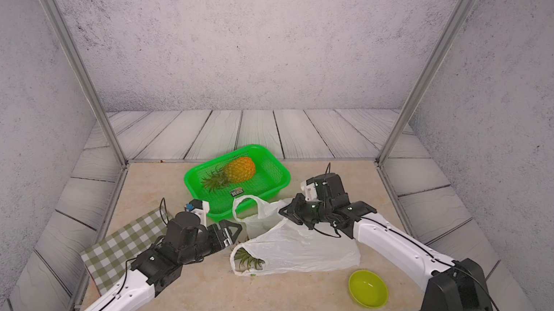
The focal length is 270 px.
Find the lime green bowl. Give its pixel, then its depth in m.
(367, 289), 0.854 m
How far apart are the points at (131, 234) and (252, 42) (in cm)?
78.1
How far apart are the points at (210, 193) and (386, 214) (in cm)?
69.2
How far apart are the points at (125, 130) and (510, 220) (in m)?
1.285
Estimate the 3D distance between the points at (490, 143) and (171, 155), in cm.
112.0
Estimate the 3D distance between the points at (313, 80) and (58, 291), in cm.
109.1
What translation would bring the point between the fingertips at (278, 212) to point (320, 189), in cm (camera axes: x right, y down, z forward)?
8.1, -7.6, -16.4
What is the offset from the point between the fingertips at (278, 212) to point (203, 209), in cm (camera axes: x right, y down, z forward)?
-21.6, -2.3, -12.9
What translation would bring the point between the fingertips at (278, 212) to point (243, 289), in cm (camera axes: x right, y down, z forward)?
-10.8, 24.7, 2.3
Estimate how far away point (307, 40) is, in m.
0.882
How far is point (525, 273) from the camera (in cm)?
65.1
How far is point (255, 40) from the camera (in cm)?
88.4
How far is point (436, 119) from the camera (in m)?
0.929
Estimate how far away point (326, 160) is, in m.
1.259
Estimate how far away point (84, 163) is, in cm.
97.8
